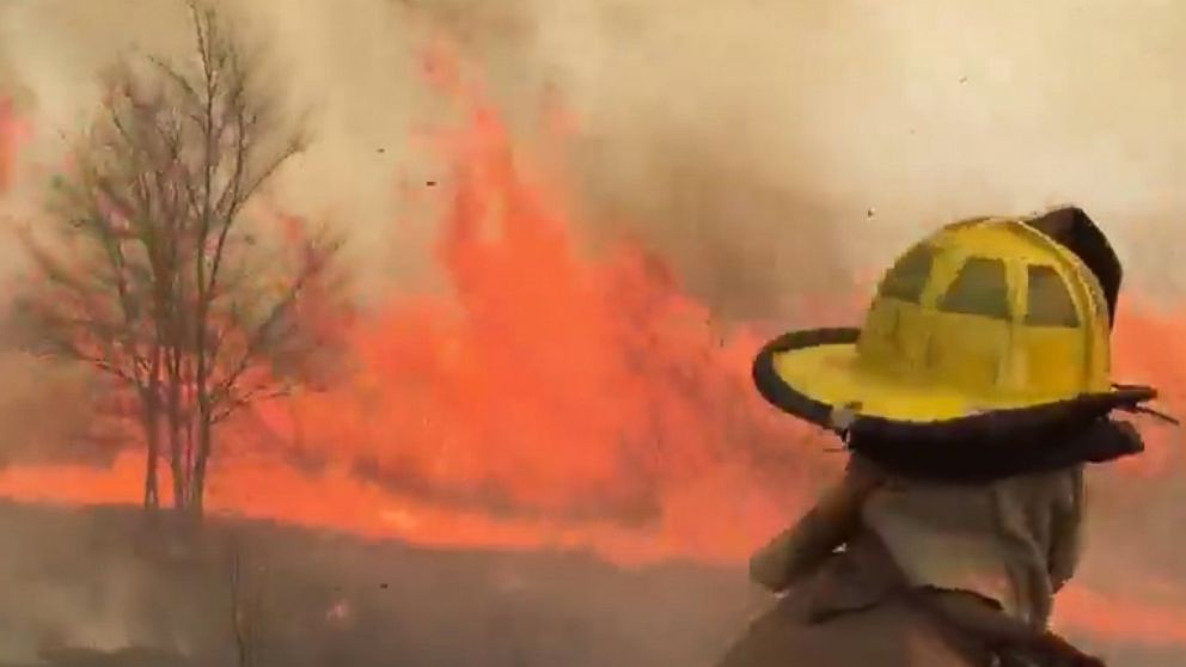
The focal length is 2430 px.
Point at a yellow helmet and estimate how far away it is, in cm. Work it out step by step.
Position in the image: (966, 334)
Edge pixels: (762, 391), (1117, 287)
Size in the image = sqrt((1117 - 762)^2 + (391 - 287)^2) = 370 px
True size ≈ 32.3 cm
Distance from the camera = focal length * true size / size in the image = 2430 * 32.3 / 370 = 212.1 cm
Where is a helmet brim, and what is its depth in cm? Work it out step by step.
Position in the image: (925, 410)
Edge pixels: (753, 378), (1137, 450)
Size in the image = sqrt((1137 - 753)^2 + (450 - 378)^2) = 391 px
True size ≈ 33.7 cm
Distance from the camera = focal length * true size / size in the image = 2430 * 33.7 / 391 = 209.4 cm
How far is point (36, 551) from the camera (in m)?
2.988
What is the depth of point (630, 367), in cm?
288.7
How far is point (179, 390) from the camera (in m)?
2.963
